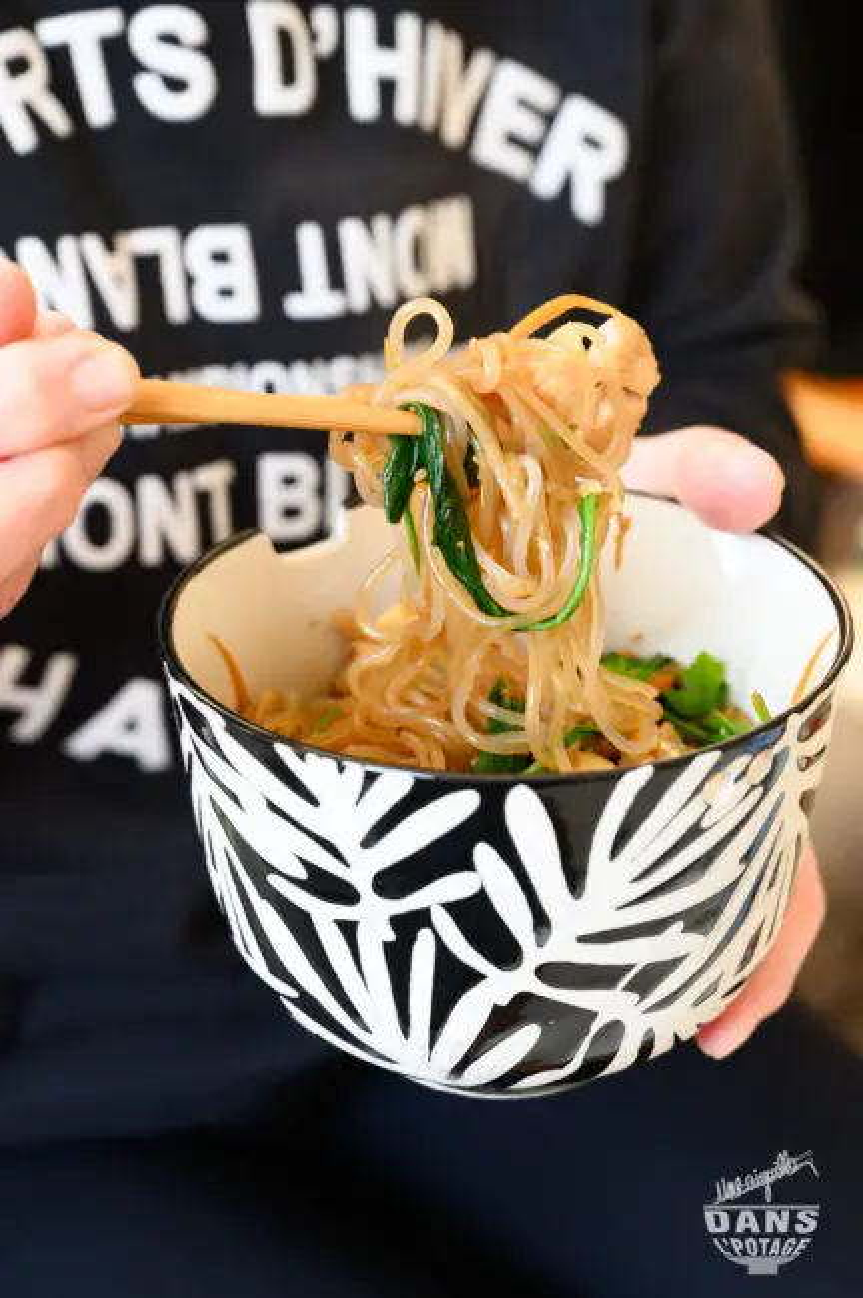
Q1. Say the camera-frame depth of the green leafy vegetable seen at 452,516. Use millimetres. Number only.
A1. 464

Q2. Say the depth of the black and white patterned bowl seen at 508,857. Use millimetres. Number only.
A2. 399

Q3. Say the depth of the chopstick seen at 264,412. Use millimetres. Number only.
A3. 422

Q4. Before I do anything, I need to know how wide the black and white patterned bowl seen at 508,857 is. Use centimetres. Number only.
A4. 13.1

